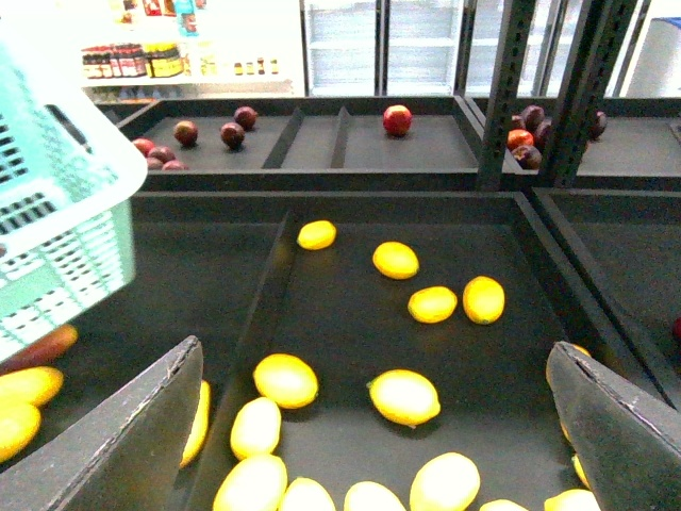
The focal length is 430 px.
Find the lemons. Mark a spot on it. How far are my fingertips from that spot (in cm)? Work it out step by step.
Where the fingertips would meet: at (374, 355), depth: about 10.0 cm
Lemons: at (403, 397), depth: about 54.0 cm
Forward = object depth - fingertip depth = 54.0 - 10.0 = 44.0 cm
Right of the fingertips: about 7.2 cm
Down from the fingertips: about 15.2 cm
Straight-line distance = sqrt(forward^2 + right^2 + down^2) = sqrt(44.0^2 + 7.2^2 + 15.2^2) = 47.1 cm
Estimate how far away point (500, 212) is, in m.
0.945
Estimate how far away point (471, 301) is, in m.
0.700
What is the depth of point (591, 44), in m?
0.797
